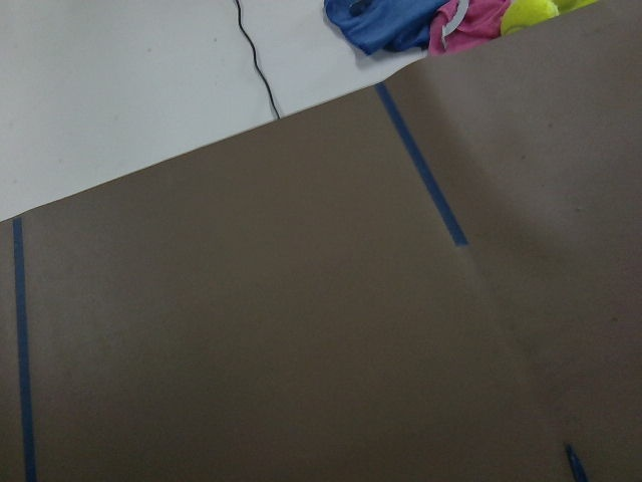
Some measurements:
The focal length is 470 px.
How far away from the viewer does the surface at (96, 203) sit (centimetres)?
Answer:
~47.4 centimetres
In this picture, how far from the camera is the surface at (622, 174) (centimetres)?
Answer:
~39.7 centimetres
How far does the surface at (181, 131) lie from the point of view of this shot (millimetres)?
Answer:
~638 millimetres
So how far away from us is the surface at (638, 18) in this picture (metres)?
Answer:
~0.454 metres
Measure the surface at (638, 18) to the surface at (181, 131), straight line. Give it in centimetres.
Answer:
~54.0 centimetres
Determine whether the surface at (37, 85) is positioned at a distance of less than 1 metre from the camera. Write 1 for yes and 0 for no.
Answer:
1
